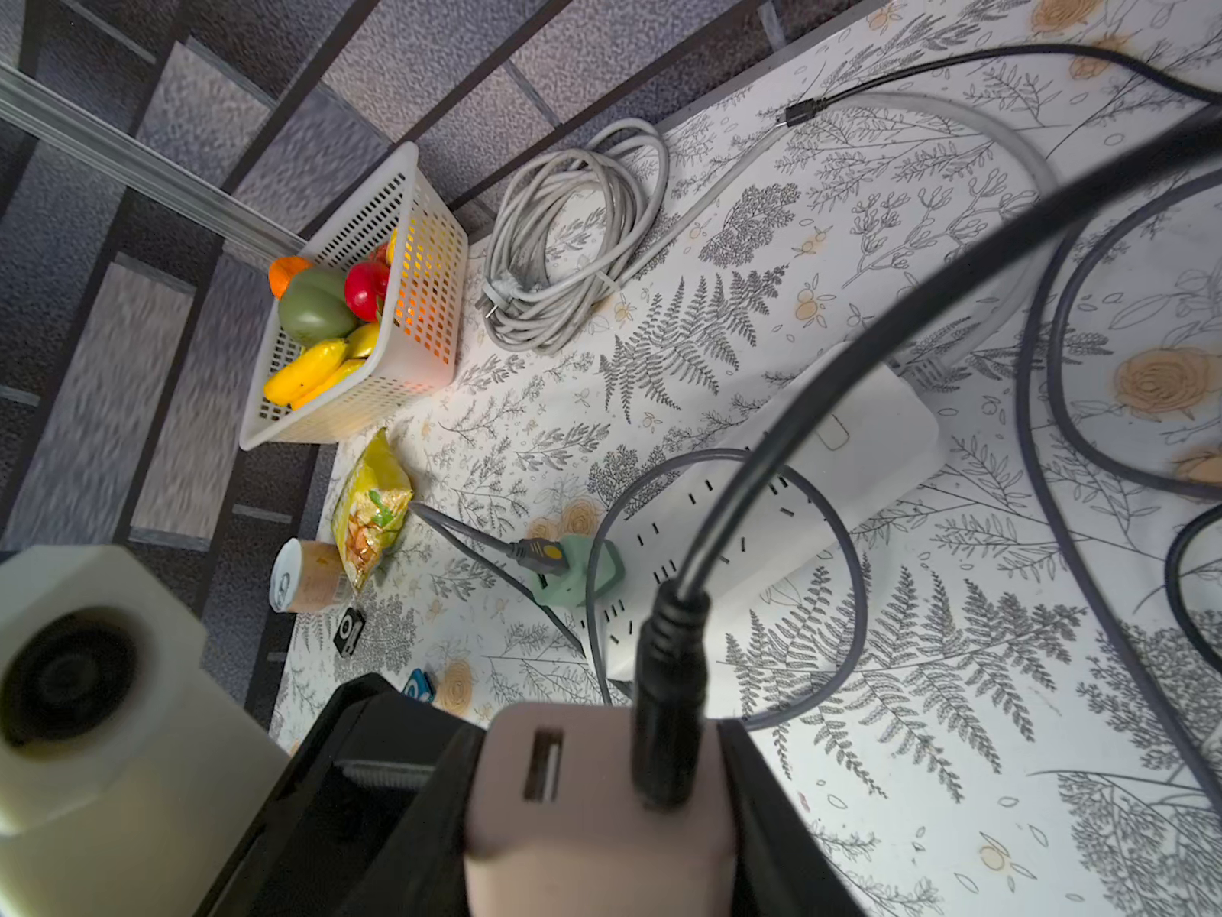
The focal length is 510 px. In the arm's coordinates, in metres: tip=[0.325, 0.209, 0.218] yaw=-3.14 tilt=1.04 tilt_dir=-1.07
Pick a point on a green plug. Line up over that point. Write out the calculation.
Green plug: at (577, 556)
Spot straight below the gripper: (595, 755)
Offset right in the image ~ -0.123 m
Offset up in the image ~ 0.076 m
Image right, in the arm's axes = (cos(yaw), sin(yaw)) = (cos(-3.14), sin(-3.14)) = (-1.000, -0.002)
Image up, in the arm's axes = (-sin(yaw), cos(yaw)) = (0.002, -1.000)
Move = offset right * image right + offset up * image up = -0.123 * (-1.000, -0.002) + 0.076 * (0.002, -1.000) = (0.123, -0.076) m
New position = tip + move = (0.325, 0.209) + (0.123, -0.076) = (0.448, 0.133) m
Distance to move = sqrt(0.123**2 + (-0.076)**2) = 0.145 m
Lined up before the move (within 0.02 m)? 0.145 >= 0.02, so no
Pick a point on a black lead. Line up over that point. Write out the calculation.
Black lead: at (670, 697)
Spot straight below the gripper: (595, 755)
Offset right in the image ~ 0.028 m
Offset up in the image ~ 0.009 m
Image right, in the arm's axes = (cos(yaw), sin(yaw)) = (cos(-3.14), sin(-3.14)) = (-1.000, -0.002)
Image up, in the arm's axes = (-sin(yaw), cos(yaw)) = (0.002, -1.000)
Move = offset right * image right + offset up * image up = 0.028 * (-1.000, -0.002) + 0.009 * (0.002, -1.000) = (-0.028, -0.009) m
New position = tip + move = (0.325, 0.209) + (-0.028, -0.009) = (0.297, 0.200) m
Distance to move = sqrt((-0.028)**2 + (-0.009)**2) = 0.029 m
Lined up before the move (within 0.02 m)? 0.029 >= 0.02, so no
